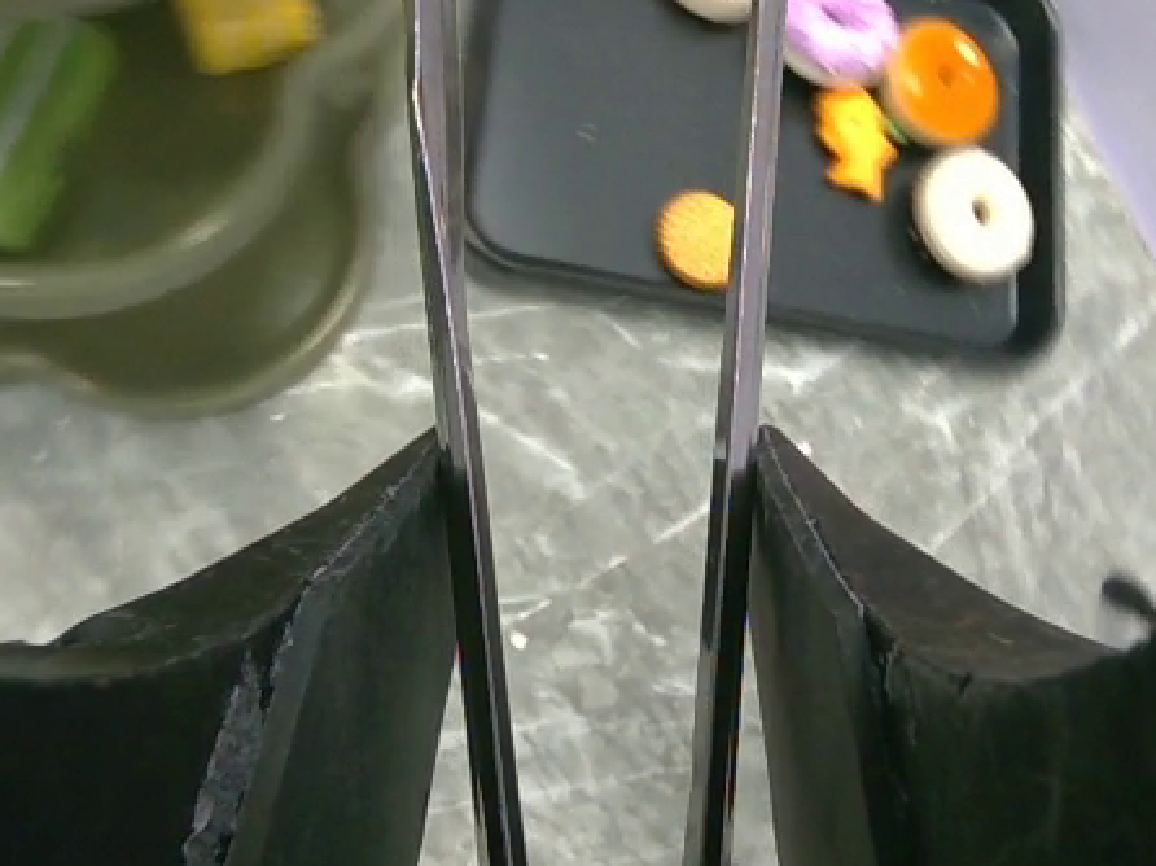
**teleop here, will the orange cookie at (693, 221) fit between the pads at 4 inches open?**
yes

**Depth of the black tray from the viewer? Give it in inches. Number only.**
20

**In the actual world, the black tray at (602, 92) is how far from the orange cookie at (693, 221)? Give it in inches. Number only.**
3

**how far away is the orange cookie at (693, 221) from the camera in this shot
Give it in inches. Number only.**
20

